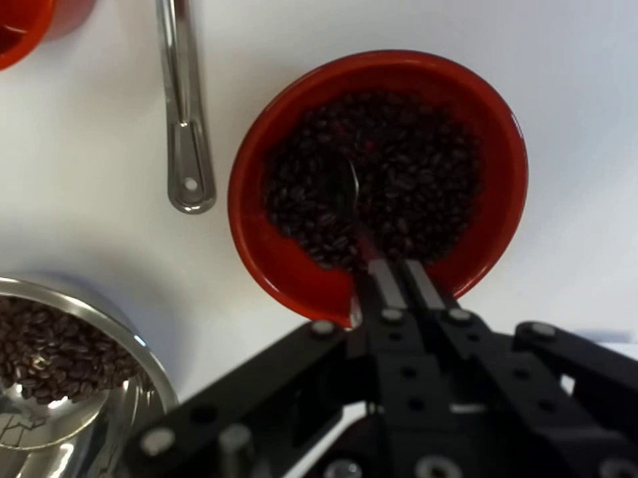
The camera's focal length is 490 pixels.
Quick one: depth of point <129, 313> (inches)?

13.5 inches

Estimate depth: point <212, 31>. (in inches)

10.5 inches

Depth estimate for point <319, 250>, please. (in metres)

0.297 metres

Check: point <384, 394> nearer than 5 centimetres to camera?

nope

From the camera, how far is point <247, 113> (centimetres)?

28.9 centimetres

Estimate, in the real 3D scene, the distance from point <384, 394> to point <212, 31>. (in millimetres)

238 millimetres

